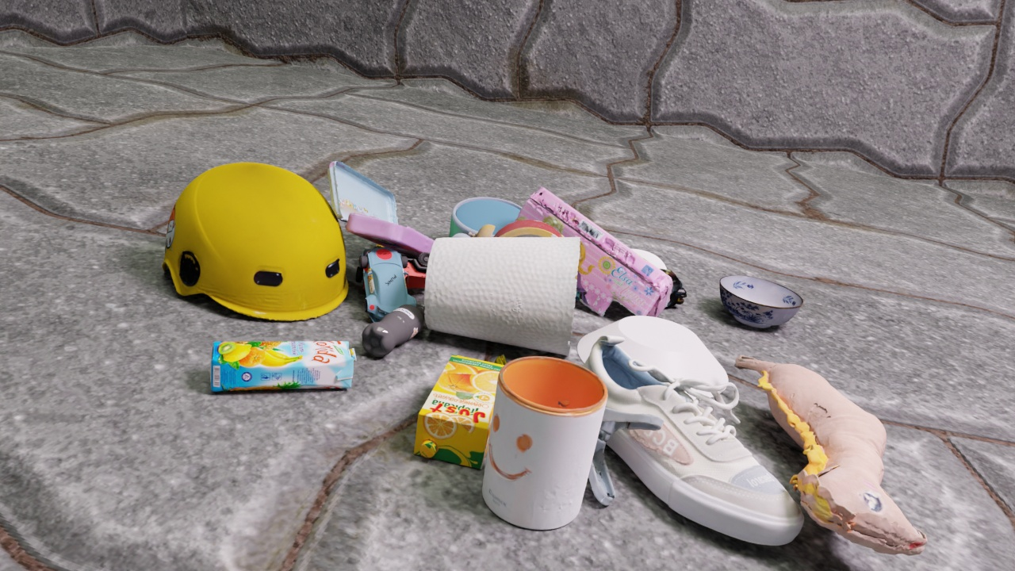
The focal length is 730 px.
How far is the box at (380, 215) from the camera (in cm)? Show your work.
Edge pixels: (330, 187), (431, 248)
Physical size ≈ 15.5 cm
Size in the image = √((431 - 330)² + (248 - 187)²) = 118 px
Depth = focal length · physical size / size in the image = 730 · 15.5 / 118 = 95.9 cm
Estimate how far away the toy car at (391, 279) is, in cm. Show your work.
Edge pixels: (374, 247), (390, 312)
Physical size ≈ 7.8 cm
Size in the image = √((390 - 374)² + (312 - 247)²) = 67 px
Depth = focal length · physical size / size in the image = 730 · 7.8 / 67 = 85.0 cm
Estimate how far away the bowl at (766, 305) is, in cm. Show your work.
Edge pixels: (719, 283), (802, 304)
Physical size ≈ 11.9 cm
Size in the image = √((802 - 719)² + (304 - 283)²) = 86 px
Depth = focal length · physical size / size in the image = 730 · 11.9 / 86 = 101.0 cm
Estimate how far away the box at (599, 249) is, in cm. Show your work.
Edge pixels: (519, 214), (660, 313)
Physical size ≈ 22.9 cm
Size in the image = √((660 - 519)² + (313 - 214)²) = 172 px
Depth = focal length · physical size / size in the image = 730 · 22.9 / 172 = 97.2 cm
